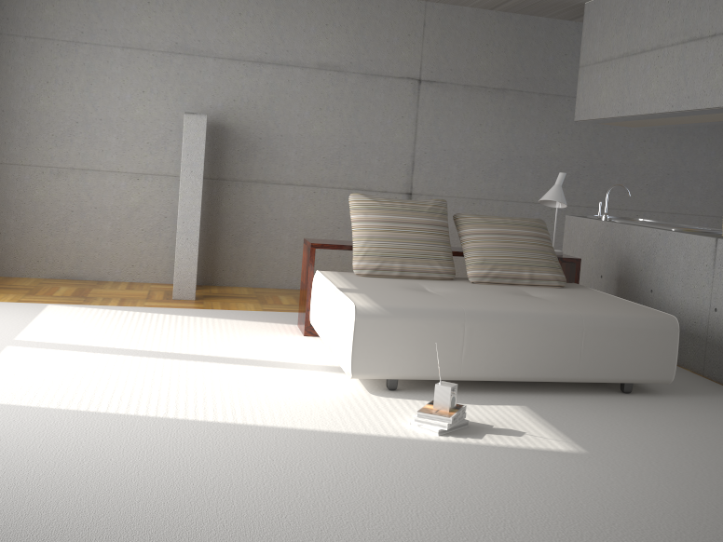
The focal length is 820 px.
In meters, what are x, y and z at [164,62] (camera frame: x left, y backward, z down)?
(1.95, -8.16, -2.06)

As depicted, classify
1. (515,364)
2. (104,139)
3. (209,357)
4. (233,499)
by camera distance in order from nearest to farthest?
(233,499) < (515,364) < (209,357) < (104,139)

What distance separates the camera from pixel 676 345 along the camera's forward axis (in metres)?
5.20

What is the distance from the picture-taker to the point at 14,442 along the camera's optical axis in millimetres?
3683

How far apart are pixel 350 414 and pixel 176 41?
5137 millimetres

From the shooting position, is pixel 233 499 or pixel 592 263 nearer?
pixel 233 499

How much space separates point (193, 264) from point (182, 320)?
3.41 feet

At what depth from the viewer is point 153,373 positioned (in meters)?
4.96

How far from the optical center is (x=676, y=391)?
542 centimetres

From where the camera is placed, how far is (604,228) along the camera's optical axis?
7465 millimetres

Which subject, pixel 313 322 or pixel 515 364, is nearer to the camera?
pixel 515 364

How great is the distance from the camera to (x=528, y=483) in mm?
3587

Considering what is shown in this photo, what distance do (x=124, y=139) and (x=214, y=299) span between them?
1900 millimetres

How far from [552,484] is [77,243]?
236 inches

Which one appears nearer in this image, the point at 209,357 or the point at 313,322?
the point at 209,357

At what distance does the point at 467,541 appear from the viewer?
2.99 meters

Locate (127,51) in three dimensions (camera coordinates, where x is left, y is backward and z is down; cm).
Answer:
(229, -808, -215)

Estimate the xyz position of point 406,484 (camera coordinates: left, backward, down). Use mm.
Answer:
(-191, -3488, 890)

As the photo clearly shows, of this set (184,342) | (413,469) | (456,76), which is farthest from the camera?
(456,76)

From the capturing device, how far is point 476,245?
6263mm

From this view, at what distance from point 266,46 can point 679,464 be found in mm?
5978

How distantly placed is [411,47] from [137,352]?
471 cm

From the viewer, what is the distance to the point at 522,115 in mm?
8963
